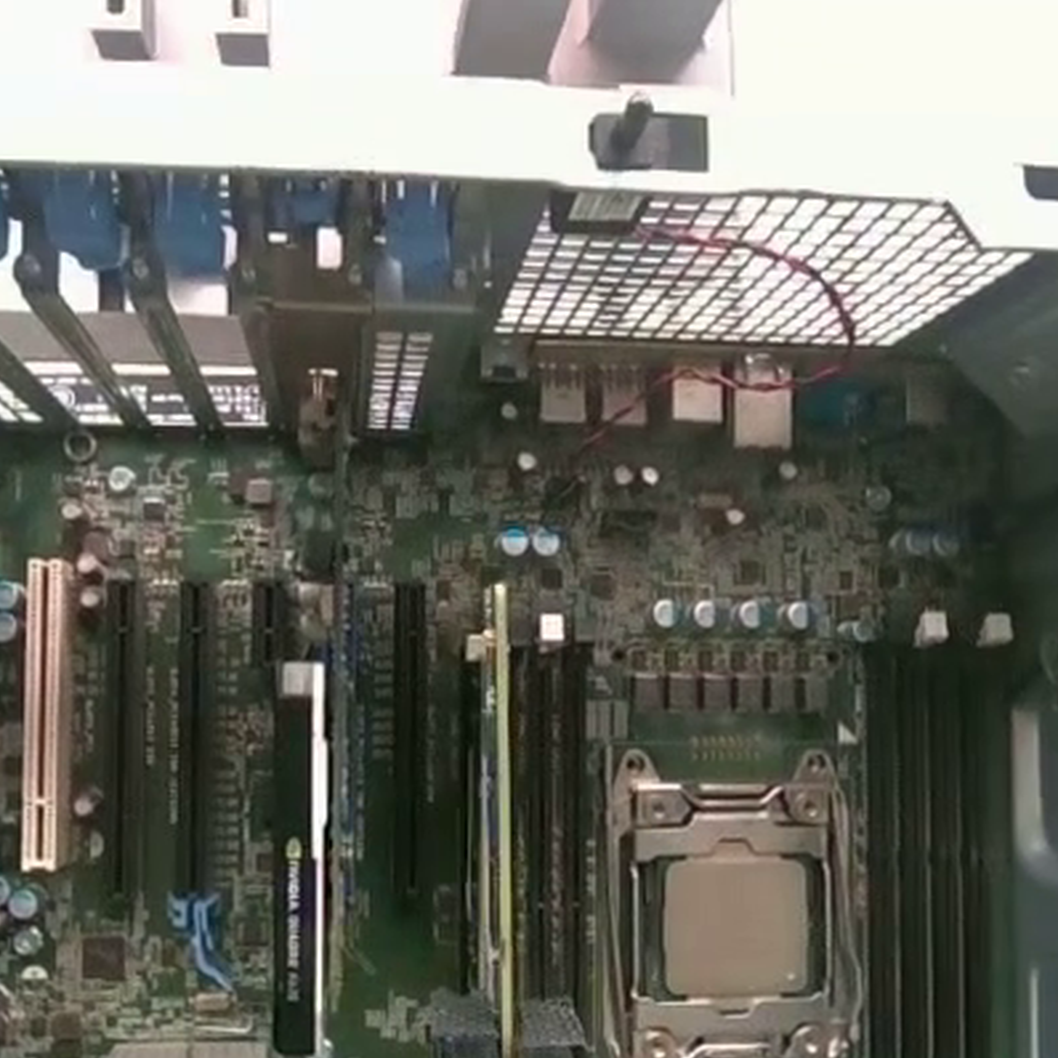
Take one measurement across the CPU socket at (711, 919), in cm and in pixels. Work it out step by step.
Real span ≈ 7.5 cm
Endpoints: (607, 919), (854, 919)
Span in the image = 854 − 607 = 247 px
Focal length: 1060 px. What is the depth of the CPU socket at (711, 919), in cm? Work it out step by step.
Depth = focal length × real span ÷ span in the image = 1060 × 7.5 ÷ 247 = 32.2 cm
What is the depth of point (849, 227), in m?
0.212
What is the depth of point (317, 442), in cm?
29.1
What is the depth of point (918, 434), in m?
0.328
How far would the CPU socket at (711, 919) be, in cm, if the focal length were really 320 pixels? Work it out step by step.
Depth = focal length × real span ÷ span in the image = 320 × 7.5 ÷ 247 = 9.7 cm
